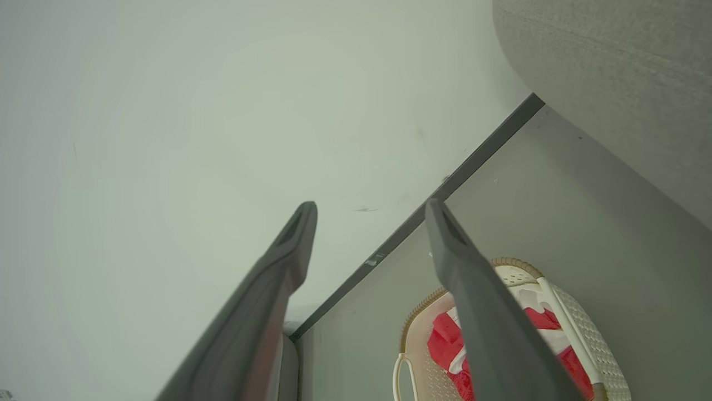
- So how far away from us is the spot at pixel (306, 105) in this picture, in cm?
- 52.4 cm.
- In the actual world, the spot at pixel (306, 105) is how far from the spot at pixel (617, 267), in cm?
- 58.1 cm.
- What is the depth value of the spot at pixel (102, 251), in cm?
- 71.4 cm.
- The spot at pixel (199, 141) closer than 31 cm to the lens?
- No.
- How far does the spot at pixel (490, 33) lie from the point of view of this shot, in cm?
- 47.1 cm.
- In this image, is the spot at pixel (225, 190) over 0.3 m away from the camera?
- Yes.
